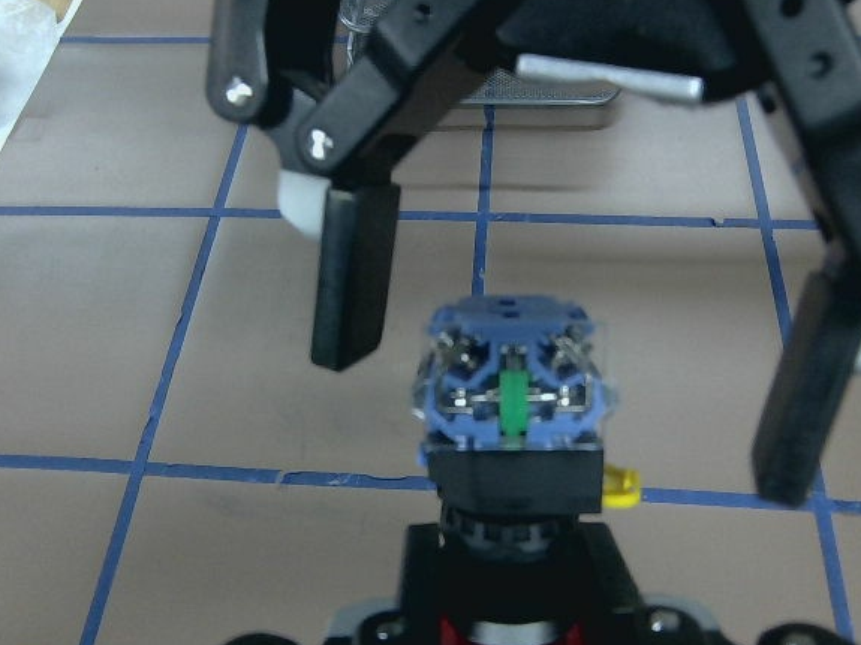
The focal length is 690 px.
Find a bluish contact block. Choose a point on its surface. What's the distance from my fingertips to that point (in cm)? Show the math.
Where the fingertips would meet: pixel (505, 567), depth ≈ 16.0 cm
Bluish contact block: pixel (511, 389), depth ≈ 12.4 cm
Forward = object depth - fingertip depth = 12.4 - 16.0 = -3.6 cm
Right of the fingertips ≈ -0.2 cm
Down from the fingertips ≈ -4.5 cm
Distance = √(forward² + right² + down²) = √((-3.6)² + (-0.2)² + (-4.5)²) = 5.8 cm
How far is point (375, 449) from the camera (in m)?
0.50
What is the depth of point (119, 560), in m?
0.47
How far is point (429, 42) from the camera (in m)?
0.11
